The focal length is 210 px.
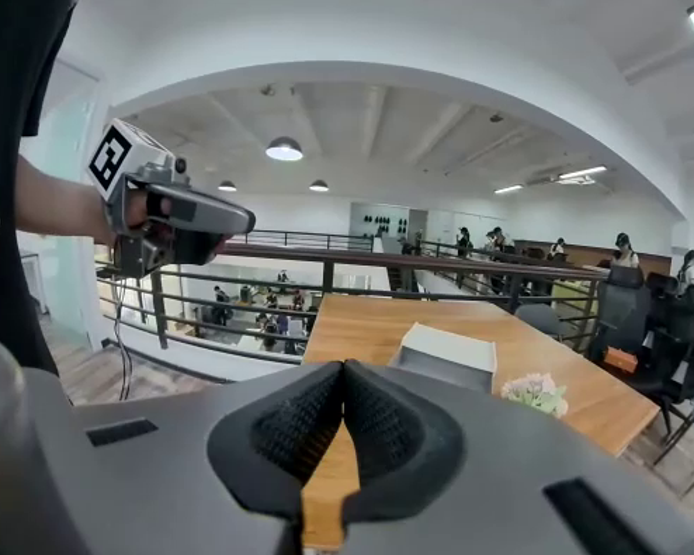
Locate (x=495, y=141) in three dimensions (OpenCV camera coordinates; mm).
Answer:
(3629, -3211, 3943)

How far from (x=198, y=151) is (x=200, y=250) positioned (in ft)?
23.11

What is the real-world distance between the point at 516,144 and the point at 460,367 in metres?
5.92

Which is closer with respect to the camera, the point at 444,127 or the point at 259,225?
the point at 444,127

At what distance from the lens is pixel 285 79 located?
112.8 cm

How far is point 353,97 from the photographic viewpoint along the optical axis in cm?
333.2

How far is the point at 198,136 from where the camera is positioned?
430.2cm

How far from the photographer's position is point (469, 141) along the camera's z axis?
425.1 cm

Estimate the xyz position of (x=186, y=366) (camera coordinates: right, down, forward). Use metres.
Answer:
(-1.291, 0.745, 1.432)

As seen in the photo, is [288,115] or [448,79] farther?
[288,115]

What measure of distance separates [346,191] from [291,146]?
3577 millimetres

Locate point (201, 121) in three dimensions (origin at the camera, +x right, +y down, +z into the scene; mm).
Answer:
(-3440, -3606, 3631)

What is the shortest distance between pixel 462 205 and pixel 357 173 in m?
3.50

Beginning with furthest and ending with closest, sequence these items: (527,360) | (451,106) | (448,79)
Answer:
(451,106) > (448,79) > (527,360)

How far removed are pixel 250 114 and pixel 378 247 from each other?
195.99 inches

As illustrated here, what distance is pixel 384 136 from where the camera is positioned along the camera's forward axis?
489.6 cm

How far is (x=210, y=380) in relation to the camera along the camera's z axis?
4.650 feet

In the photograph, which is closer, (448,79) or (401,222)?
(448,79)

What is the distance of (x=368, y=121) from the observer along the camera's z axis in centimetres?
411.8

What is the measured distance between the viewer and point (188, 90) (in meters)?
1.09

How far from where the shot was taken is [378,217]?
6343mm

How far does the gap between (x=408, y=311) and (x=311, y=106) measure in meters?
4.69

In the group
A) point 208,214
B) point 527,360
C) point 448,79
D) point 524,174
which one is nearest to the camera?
point 208,214
